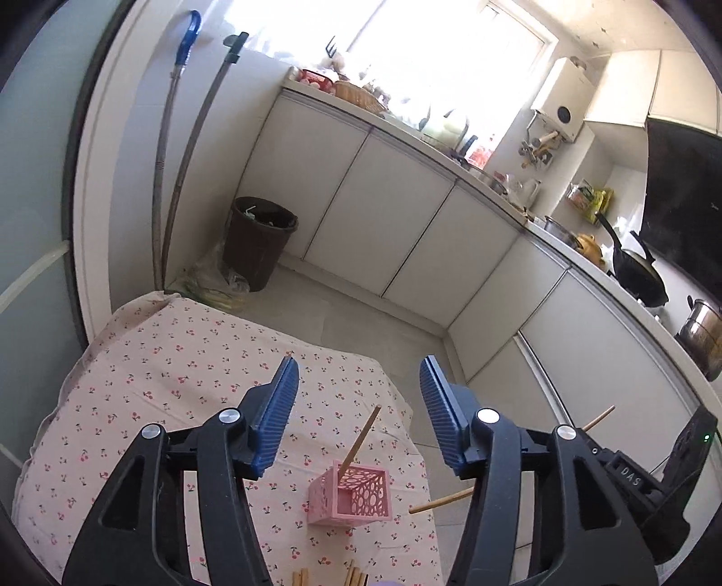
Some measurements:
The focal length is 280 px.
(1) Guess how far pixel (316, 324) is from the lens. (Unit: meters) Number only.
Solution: 1.074
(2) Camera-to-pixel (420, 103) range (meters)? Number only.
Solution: 1.325
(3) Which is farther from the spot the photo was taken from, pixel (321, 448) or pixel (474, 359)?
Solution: pixel (474, 359)
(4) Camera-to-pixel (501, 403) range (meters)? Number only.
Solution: 0.852
